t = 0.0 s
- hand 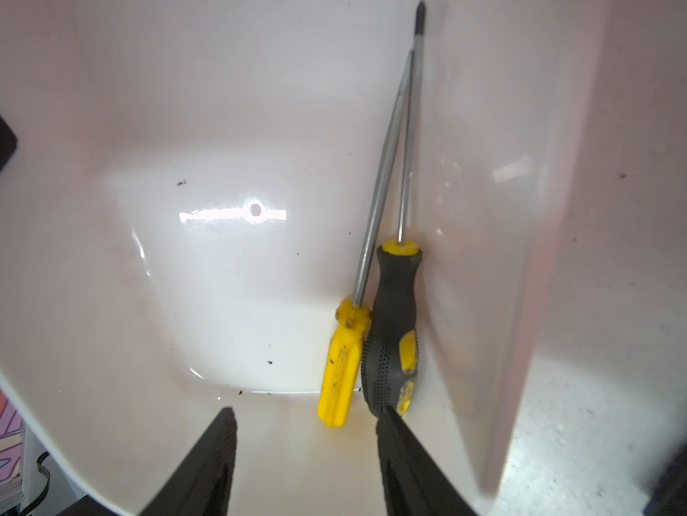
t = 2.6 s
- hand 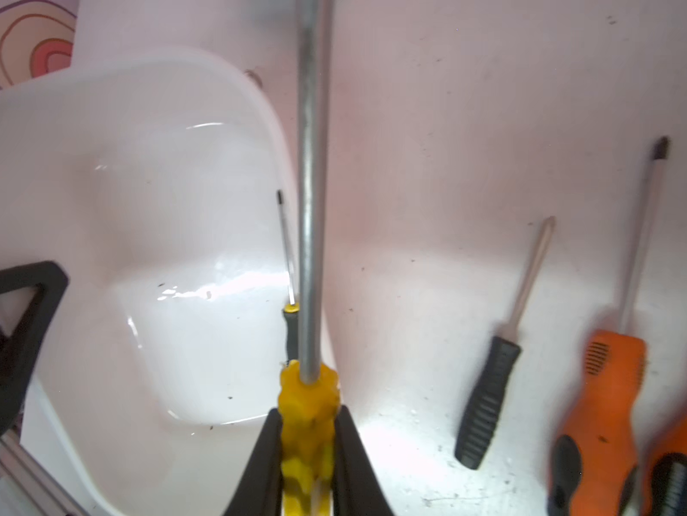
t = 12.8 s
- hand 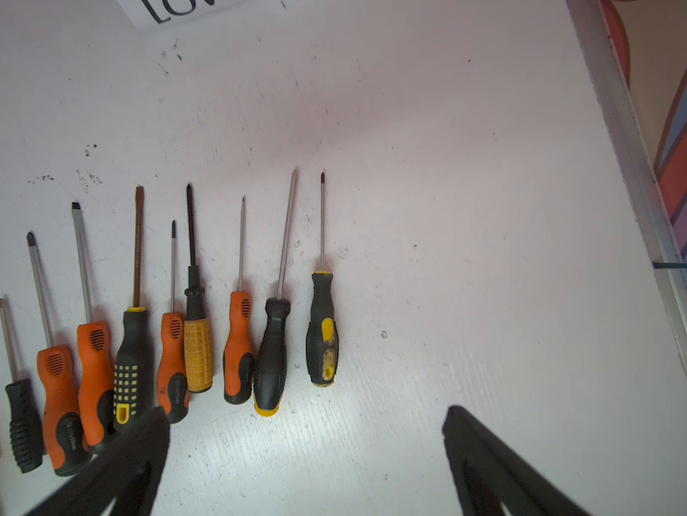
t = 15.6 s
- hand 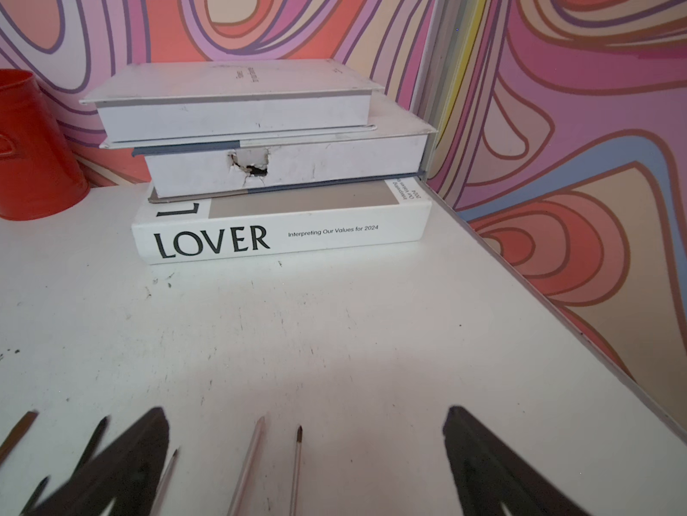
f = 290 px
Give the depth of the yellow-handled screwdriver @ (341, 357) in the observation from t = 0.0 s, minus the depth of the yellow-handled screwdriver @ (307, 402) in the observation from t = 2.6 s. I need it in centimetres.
6.2 centimeters
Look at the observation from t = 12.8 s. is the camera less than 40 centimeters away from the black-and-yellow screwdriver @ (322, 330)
Yes
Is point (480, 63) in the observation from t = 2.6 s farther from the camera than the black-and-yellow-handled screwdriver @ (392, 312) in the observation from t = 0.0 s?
Yes
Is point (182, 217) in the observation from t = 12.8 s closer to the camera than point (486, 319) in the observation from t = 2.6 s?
No
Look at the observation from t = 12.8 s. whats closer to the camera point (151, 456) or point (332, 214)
Point (151, 456)
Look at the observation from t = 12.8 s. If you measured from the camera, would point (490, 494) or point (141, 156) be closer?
Point (490, 494)
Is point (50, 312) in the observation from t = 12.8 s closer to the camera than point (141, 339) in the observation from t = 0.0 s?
No
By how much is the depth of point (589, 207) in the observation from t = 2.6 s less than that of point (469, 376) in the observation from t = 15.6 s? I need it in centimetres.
2.7 centimeters
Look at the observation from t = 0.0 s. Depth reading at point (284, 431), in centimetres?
Approx. 15.1 centimeters
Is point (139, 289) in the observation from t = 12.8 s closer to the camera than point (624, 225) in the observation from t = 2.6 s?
No
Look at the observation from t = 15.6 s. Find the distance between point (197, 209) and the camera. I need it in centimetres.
Approx. 24.5 centimeters
